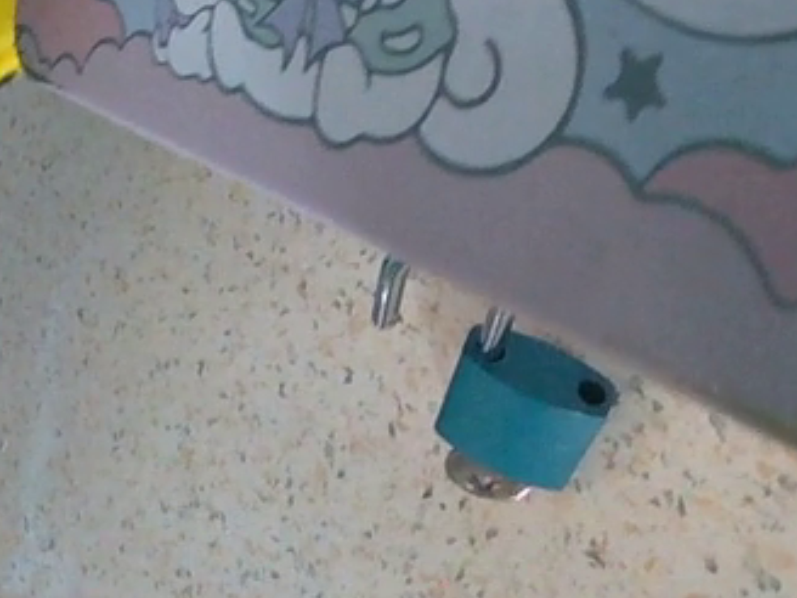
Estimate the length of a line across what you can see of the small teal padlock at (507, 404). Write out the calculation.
True size: about 2.4 cm
Edge pixels: (454, 372), (585, 451)
Apparent size = sqrt((585 - 454)^2 + (451 - 372)^2) = 153 px
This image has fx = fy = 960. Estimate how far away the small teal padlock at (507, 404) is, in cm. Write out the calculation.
Distance = focal length * true size / apparent size = 960 * 2.4 / 153 = 15.1 cm
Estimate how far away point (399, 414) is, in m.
0.197
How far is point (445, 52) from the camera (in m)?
0.094
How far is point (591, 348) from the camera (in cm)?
7.9
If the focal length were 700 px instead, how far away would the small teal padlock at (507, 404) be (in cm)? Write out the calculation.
Distance = focal length * true size / apparent size = 700 * 2.4 / 153 = 11.0 cm
